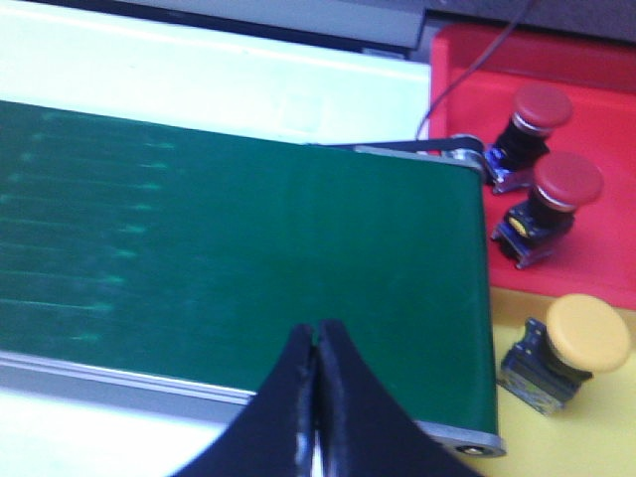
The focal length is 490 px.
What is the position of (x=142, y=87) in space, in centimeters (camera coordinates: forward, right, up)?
(41.6, -14.5, 11.7)

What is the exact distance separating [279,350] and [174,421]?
9.2 cm

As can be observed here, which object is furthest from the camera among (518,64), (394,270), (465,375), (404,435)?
(518,64)

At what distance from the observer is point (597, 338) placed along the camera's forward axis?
0.23 meters

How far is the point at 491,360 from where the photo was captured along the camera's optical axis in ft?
0.76

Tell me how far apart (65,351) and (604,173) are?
1.293ft

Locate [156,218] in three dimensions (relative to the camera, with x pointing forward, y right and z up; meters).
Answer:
(0.261, -0.084, 0.005)

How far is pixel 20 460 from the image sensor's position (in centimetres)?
25.8

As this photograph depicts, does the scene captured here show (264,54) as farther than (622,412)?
Yes

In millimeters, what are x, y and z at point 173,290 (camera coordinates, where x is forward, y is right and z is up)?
(239, -69, -31)

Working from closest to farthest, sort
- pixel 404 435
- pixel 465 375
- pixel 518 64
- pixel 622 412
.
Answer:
1. pixel 404 435
2. pixel 465 375
3. pixel 622 412
4. pixel 518 64

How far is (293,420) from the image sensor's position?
74 millimetres

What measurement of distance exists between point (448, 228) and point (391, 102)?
18.8 cm

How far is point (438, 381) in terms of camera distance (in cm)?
22.2

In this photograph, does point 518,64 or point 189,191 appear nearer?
point 189,191

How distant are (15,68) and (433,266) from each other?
1.281 ft

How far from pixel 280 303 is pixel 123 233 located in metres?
0.09

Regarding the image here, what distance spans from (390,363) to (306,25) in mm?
343

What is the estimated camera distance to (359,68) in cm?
44.5

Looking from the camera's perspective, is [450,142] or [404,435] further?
[450,142]

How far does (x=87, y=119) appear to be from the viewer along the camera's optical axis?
0.29 metres

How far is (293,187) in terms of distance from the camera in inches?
10.91

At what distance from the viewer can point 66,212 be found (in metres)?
0.26
